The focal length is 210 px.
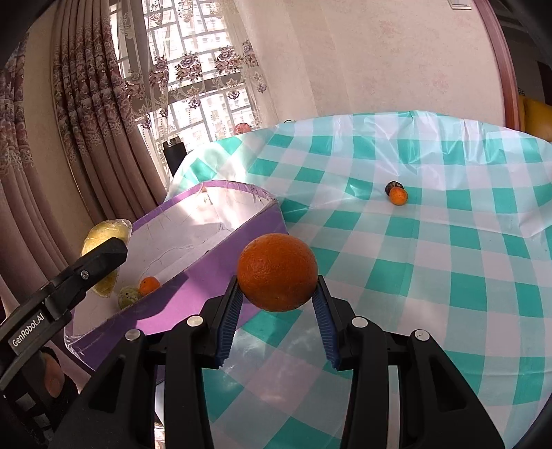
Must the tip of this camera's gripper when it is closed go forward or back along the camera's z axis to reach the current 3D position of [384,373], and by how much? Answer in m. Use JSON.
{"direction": "back", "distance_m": 0.081}

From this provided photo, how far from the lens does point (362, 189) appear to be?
427mm

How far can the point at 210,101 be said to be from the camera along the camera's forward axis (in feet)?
3.306

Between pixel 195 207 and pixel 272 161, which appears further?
pixel 272 161

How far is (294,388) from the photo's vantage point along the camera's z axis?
0.162m

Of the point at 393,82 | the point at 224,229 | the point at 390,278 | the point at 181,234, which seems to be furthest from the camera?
the point at 393,82

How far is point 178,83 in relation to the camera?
0.848 metres

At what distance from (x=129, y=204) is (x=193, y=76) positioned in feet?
2.454

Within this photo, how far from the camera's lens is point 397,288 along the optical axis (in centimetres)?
22.2

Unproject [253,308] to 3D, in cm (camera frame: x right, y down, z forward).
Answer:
(-3.0, 9.8, 24.7)

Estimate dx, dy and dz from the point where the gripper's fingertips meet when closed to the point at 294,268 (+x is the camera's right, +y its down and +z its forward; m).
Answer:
(0.006, -0.018, -0.031)

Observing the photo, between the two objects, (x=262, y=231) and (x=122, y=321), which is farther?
(x=262, y=231)

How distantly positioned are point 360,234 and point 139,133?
0.883 meters

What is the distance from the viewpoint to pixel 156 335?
2.74 inches

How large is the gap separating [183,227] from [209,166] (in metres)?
0.140

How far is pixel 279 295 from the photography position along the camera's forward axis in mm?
97

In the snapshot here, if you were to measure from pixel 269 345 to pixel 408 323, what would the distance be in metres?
0.155

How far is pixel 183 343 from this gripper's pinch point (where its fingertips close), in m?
0.076

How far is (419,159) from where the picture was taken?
14.63 inches

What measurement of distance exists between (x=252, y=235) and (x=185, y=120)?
108.8cm

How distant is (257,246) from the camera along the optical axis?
0.344ft

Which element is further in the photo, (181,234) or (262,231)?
(181,234)

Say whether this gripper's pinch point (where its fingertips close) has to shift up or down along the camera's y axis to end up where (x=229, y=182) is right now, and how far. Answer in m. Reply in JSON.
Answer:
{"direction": "up", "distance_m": 0.114}

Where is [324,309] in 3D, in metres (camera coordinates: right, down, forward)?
(0.021, 0.036, 0.090)

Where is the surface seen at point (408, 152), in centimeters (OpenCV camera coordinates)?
(28.9, -16.9, 38.3)

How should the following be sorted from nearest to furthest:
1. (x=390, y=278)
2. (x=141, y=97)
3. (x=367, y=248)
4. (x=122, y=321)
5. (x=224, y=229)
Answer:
(x=122, y=321) → (x=390, y=278) → (x=367, y=248) → (x=224, y=229) → (x=141, y=97)

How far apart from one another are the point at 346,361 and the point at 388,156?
1.546 feet
